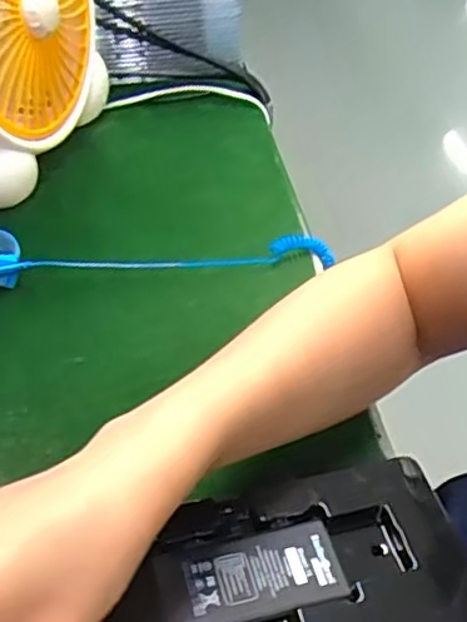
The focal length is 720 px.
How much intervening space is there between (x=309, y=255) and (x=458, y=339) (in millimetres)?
164

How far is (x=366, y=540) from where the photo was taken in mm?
362

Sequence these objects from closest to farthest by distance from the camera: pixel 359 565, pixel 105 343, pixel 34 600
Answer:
pixel 34 600 → pixel 359 565 → pixel 105 343

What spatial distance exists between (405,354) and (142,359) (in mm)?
173

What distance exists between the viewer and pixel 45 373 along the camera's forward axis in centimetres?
47.4

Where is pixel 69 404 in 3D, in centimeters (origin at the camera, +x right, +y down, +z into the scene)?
(-10.6, 6.1, 45.9)

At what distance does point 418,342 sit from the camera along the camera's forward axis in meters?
0.427

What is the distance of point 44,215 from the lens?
593 millimetres

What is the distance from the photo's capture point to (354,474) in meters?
0.376

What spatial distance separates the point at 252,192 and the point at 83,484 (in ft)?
1.312

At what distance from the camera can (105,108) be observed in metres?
0.727

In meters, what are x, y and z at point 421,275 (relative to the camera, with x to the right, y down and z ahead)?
(0.099, -0.017, 0.401)

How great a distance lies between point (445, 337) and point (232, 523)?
16.4 centimetres

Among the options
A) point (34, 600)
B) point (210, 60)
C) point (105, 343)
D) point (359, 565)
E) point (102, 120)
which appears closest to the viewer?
point (34, 600)

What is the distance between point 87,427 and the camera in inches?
17.67

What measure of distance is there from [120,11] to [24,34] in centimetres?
18.8

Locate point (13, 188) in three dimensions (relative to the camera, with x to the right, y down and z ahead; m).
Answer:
(-0.186, -0.102, 0.609)

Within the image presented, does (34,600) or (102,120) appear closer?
(34,600)

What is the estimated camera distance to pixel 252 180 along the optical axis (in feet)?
2.115

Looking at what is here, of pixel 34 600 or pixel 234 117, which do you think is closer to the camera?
pixel 34 600

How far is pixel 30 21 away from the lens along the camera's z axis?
574 millimetres

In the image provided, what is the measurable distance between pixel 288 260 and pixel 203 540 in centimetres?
26.3

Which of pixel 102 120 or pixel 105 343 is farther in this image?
pixel 102 120
